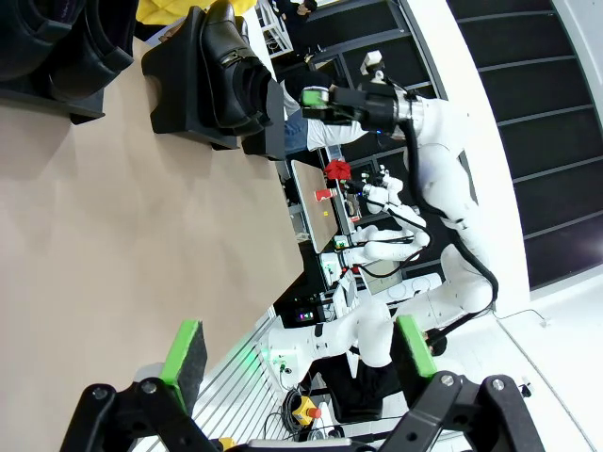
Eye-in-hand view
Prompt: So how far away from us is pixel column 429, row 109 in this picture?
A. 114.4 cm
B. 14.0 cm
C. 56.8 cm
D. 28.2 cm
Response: C

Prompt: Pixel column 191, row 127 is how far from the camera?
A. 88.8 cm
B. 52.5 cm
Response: B

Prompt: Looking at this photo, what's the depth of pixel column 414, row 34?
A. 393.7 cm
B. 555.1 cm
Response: A

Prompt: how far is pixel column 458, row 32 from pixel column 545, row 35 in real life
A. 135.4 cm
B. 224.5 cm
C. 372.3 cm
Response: A

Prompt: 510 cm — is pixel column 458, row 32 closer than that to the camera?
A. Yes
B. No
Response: A

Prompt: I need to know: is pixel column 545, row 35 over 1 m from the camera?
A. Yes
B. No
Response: A

